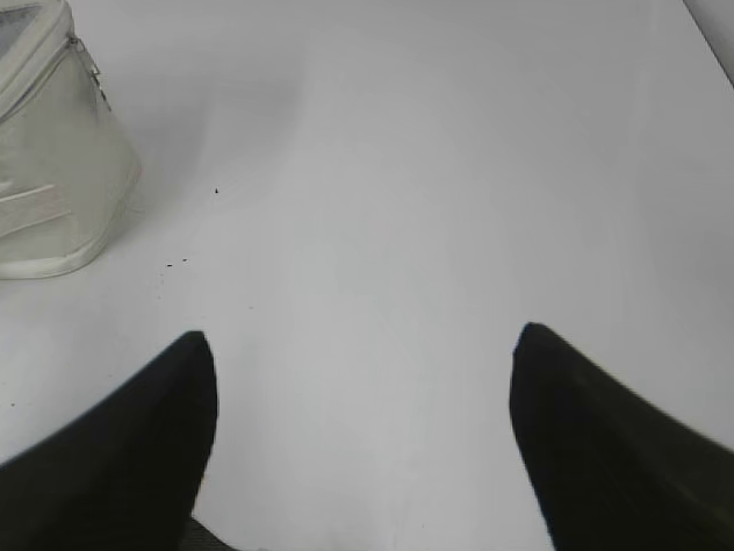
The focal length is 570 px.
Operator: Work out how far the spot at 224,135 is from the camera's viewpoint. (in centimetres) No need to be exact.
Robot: 51 cm
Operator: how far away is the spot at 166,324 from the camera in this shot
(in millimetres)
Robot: 404 mm
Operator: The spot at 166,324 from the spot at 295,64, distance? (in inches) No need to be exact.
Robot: 12 in
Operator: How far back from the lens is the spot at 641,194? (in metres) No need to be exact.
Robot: 0.44 m
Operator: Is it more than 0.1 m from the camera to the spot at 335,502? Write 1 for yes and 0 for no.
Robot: 1
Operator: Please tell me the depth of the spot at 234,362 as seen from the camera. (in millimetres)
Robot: 383 mm
